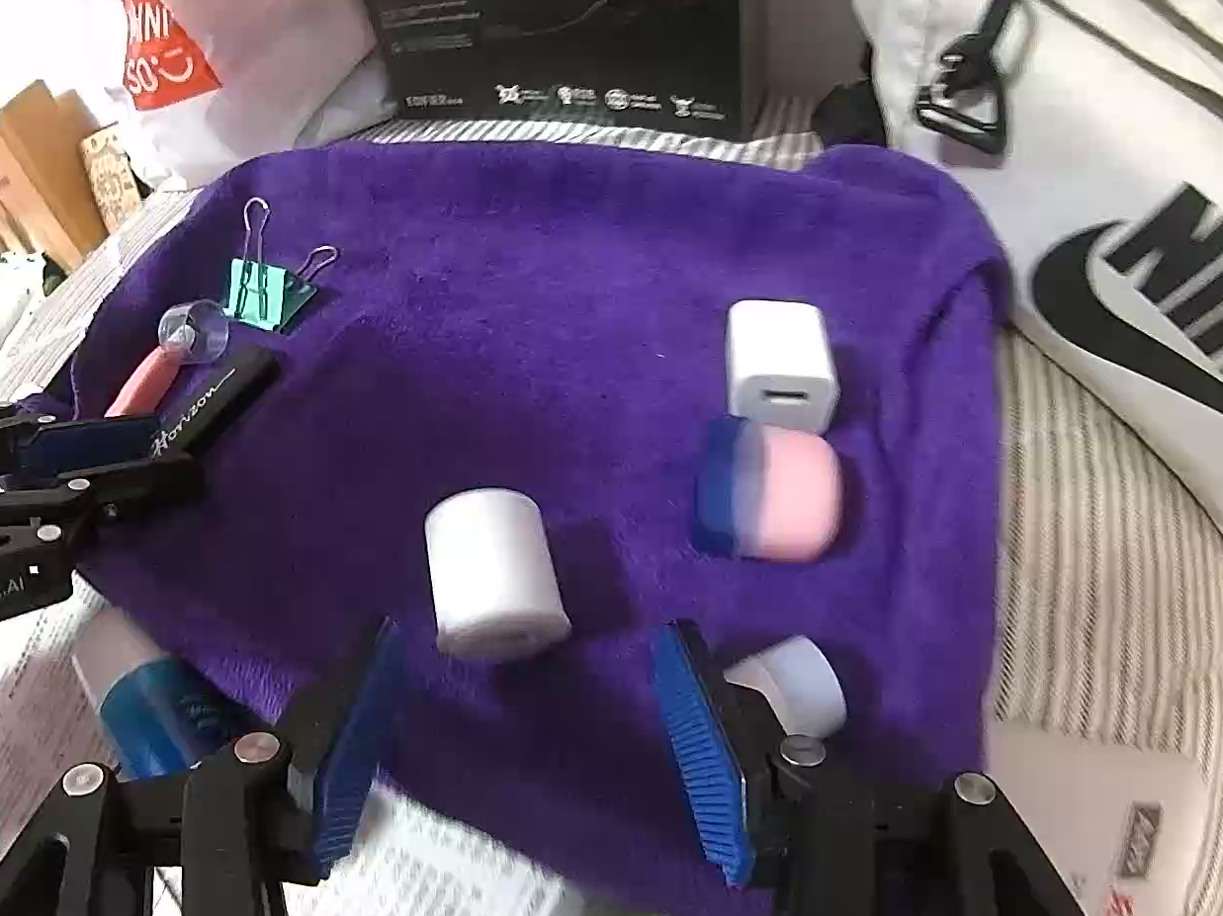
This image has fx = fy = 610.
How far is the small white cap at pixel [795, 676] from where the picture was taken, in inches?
4.3 in

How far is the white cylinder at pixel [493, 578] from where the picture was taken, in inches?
5.0 in

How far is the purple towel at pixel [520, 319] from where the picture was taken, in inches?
8.1 in

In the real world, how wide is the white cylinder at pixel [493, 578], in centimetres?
2.7 cm

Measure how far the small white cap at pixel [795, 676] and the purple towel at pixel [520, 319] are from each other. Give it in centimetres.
14.6 cm

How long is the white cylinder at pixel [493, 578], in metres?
0.039 m

